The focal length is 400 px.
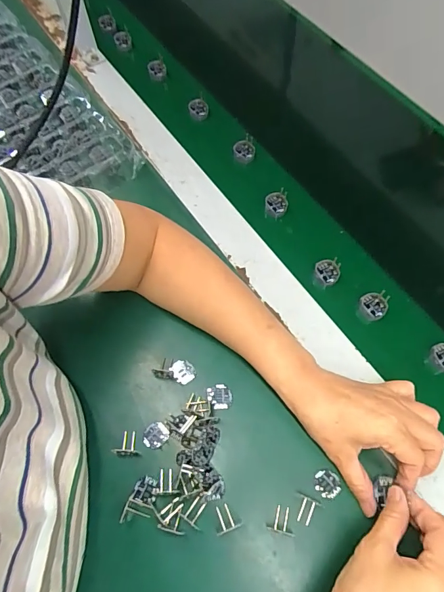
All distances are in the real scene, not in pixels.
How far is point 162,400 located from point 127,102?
43.0cm

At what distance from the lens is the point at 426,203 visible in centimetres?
85.2

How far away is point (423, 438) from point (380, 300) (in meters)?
0.152

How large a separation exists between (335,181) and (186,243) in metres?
1.042

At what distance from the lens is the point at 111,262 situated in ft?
1.154

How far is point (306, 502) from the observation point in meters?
0.349

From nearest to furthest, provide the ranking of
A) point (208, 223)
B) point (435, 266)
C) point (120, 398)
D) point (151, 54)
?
point (120, 398), point (208, 223), point (151, 54), point (435, 266)

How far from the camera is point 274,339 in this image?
1.186 ft

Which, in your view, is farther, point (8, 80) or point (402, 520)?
point (8, 80)

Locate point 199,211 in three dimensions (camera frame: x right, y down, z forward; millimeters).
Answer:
(-27, -105, 499)

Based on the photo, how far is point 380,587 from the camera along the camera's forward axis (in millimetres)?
269

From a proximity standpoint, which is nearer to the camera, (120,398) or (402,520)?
(402,520)

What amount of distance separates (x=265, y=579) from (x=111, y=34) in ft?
2.528

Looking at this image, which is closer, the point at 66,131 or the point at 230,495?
the point at 230,495

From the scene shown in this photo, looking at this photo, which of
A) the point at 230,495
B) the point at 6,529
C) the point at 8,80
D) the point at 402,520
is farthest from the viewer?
the point at 8,80

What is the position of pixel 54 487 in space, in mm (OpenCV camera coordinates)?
(-129, 148, 305)

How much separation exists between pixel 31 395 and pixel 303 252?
1.046 ft

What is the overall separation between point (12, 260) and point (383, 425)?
0.308 m

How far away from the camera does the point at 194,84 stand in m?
0.600

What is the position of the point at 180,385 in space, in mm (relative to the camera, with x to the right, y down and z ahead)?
(-42, 91, 403)

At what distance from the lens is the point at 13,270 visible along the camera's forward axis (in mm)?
288

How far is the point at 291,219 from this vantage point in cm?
50.1

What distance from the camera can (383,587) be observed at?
26.8 centimetres
